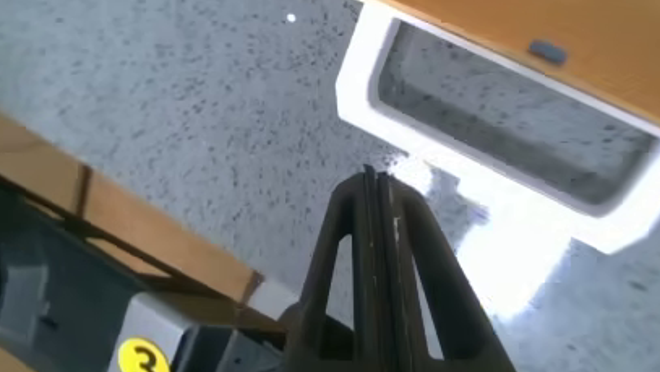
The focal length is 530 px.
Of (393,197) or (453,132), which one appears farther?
(453,132)

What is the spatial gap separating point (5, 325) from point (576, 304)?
0.451 m

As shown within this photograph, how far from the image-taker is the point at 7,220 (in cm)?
43.5

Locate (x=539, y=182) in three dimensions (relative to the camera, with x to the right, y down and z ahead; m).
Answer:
(0.094, -0.001, 0.236)

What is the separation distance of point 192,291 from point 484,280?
250 mm

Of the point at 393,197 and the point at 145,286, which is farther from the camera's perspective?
the point at 145,286

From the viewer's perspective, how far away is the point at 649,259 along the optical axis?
0.242 metres

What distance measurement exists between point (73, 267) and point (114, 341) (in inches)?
2.72

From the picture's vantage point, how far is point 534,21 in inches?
9.32

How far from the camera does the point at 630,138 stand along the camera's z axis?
234 millimetres

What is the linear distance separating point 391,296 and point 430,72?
0.194 metres

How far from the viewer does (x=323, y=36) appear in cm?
27.7

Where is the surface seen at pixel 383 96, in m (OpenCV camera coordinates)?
(0.027, -0.045, 0.272)

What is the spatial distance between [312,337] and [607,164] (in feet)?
0.676

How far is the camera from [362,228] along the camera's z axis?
10.3 cm

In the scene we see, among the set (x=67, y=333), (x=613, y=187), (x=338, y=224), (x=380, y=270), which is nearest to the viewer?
(x=380, y=270)

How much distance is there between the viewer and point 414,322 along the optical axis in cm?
8.2

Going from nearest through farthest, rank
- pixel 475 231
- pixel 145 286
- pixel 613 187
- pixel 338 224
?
pixel 338 224 < pixel 613 187 < pixel 475 231 < pixel 145 286

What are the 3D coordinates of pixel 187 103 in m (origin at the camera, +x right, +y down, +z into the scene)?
(-0.085, -0.049, 0.319)

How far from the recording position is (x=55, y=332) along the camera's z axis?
443 mm

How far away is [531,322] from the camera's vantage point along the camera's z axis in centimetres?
27.1

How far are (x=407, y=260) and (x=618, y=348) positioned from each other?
0.719 ft

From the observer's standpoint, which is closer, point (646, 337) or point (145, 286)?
point (646, 337)
